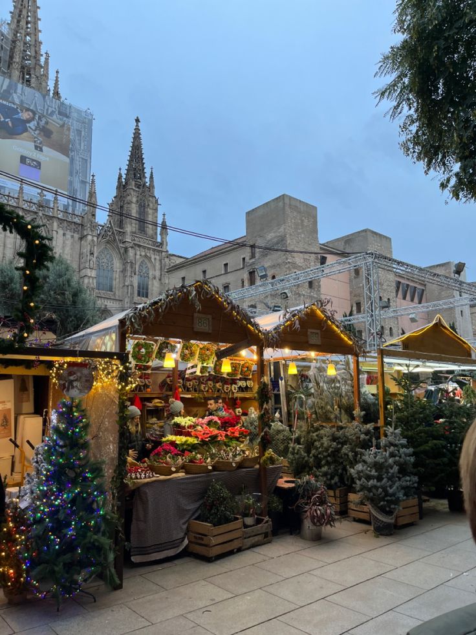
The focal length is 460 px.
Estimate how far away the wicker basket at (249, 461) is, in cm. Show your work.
Edge pixels: (238, 464), (258, 462)
Actual size ≈ 28.5 cm
Apparent size = √((258 − 238)² + (464 − 462)²) = 20 px
Distance = focal length × actual size / apparent size = 460 × 28.5 / 20 = 655.5 cm
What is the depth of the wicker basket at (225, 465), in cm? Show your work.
Edge pixels: (212, 464), (237, 466)
Actual size ≈ 34.3 cm
Apparent size = √((237 − 212)² + (466 − 464)²) = 25 px
Distance = focal length × actual size / apparent size = 460 × 34.3 / 25 = 631.1 cm
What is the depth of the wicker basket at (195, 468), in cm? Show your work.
Edge pixels: (183, 468), (211, 469)
Actual size ≈ 35.6 cm
Apparent size = √((211 − 183)² + (469 − 468)²) = 28 px
Distance = focal length × actual size / apparent size = 460 × 35.6 / 28 = 584.9 cm
